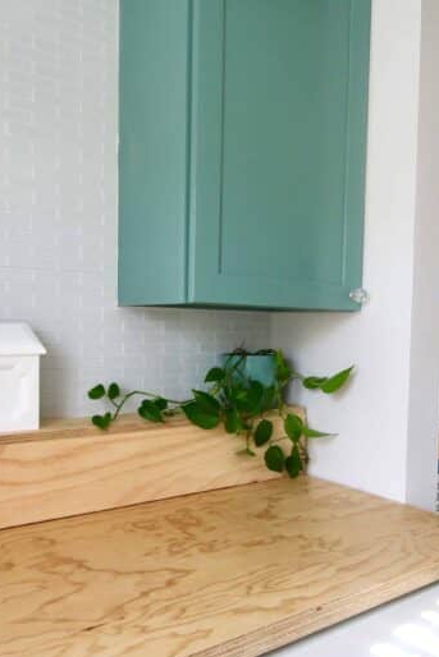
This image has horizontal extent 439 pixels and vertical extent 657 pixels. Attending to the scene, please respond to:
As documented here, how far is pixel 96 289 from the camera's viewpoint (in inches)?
55.8

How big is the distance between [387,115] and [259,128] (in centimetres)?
33

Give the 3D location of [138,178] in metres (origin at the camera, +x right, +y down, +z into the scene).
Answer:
(-0.17, -0.32, 1.32)

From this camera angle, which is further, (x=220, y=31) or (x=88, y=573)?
(x=220, y=31)

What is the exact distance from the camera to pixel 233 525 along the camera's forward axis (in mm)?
1116

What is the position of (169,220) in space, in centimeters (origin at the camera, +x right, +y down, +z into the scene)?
(-9, -21, 119)

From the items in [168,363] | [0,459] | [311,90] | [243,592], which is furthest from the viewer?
[168,363]

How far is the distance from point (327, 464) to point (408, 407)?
0.30m

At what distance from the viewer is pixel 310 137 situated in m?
1.28

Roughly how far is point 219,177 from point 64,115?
445 millimetres

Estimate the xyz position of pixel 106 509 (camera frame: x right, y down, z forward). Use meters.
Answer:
(-0.23, 0.37, 1.19)

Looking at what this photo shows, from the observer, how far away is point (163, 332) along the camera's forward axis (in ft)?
4.97

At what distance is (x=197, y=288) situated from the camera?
112 cm

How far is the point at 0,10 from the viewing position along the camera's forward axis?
1.31 meters

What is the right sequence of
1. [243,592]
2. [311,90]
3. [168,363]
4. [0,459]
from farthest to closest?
[168,363] → [311,90] → [0,459] → [243,592]

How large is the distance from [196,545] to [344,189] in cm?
84

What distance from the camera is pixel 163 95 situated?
1.22 m

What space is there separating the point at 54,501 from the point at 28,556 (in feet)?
0.55

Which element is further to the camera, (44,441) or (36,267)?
(36,267)

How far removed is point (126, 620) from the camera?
0.76 meters

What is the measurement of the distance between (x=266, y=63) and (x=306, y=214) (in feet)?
1.01

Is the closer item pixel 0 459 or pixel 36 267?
pixel 0 459

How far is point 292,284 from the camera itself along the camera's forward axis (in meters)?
1.25
